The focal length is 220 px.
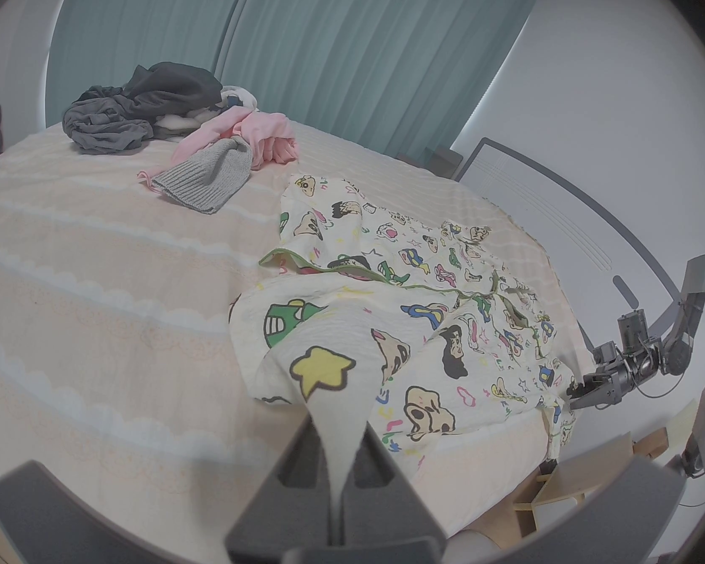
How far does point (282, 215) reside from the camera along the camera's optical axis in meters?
0.25

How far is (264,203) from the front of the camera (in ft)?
0.86

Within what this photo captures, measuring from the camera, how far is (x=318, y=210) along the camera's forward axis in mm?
304

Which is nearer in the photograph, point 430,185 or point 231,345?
point 231,345

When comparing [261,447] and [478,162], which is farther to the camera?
[478,162]

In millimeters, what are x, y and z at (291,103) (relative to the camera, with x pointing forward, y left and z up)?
(1122, 362, 1134)

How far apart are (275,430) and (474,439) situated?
0.561 ft

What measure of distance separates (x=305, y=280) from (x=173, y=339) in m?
0.10

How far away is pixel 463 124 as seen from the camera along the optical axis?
4.681 ft

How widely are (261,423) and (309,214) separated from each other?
218 mm

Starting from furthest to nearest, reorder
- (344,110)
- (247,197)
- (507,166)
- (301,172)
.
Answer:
1. (344,110)
2. (507,166)
3. (301,172)
4. (247,197)

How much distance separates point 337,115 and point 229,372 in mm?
1617

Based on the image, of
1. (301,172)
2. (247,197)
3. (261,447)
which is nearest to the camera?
(261,447)

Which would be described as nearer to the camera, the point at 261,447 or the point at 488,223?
the point at 261,447

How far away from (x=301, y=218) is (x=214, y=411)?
0.21 m

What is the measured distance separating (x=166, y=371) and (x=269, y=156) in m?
0.41

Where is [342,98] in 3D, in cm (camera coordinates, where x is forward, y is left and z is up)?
(116.5, 4.5, 118.4)

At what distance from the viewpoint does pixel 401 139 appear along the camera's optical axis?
150.5 cm

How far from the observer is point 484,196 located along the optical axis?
1.20m

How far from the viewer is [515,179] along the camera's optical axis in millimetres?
1029

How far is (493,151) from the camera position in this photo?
117.1 centimetres

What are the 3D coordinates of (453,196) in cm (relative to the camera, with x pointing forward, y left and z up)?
(85.7, -43.1, 36.4)

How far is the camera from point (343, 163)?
621 millimetres
